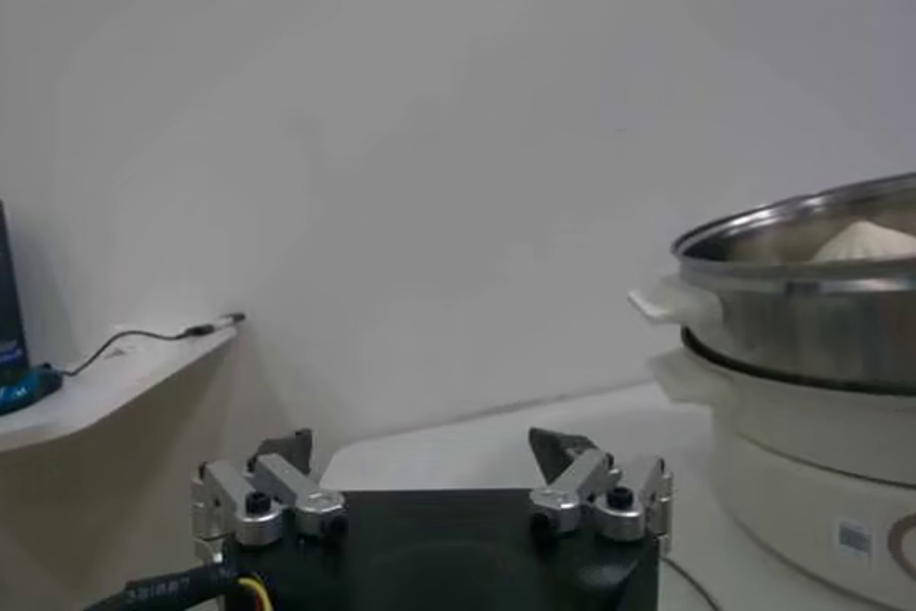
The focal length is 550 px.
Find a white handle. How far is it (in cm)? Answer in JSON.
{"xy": [674, 303], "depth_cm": 37.4}
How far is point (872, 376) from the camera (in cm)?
28.3
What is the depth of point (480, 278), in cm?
71.5
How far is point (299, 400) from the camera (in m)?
0.784
